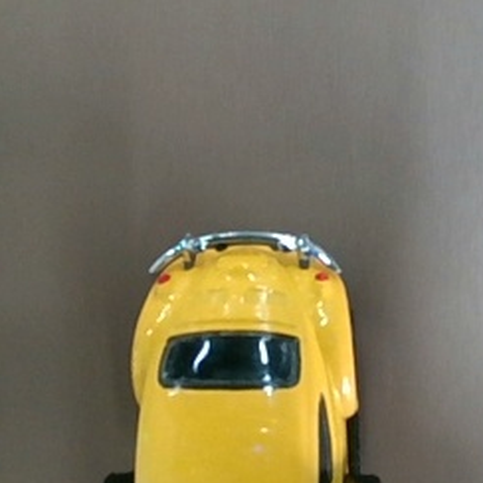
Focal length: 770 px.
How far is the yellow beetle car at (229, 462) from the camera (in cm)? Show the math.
Physical span: about 4.2 cm
Edge pixels: (135, 462), (349, 462)
Span in pixels = 349 - 135 = 214 px
Distance from the camera = focal length * physical span / span in pixels = 770 * 4.2 / 214 = 15.1 cm
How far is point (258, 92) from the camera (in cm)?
16.9
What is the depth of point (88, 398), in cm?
17.5
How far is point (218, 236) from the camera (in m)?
0.168
